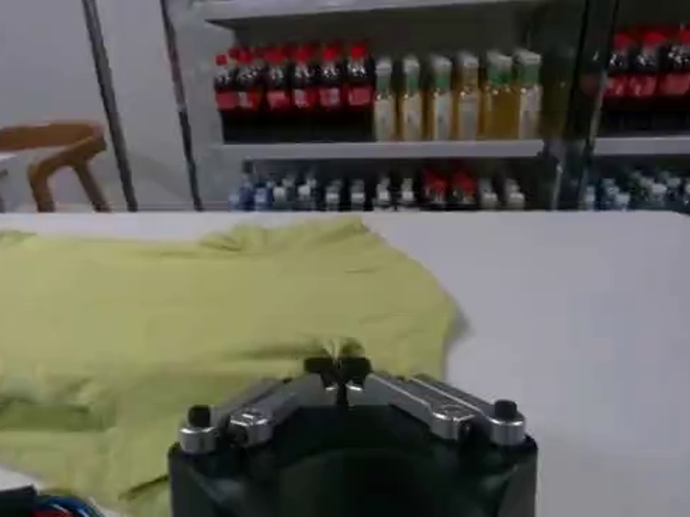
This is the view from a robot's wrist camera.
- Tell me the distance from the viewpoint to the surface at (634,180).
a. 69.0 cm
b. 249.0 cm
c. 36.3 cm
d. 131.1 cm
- d
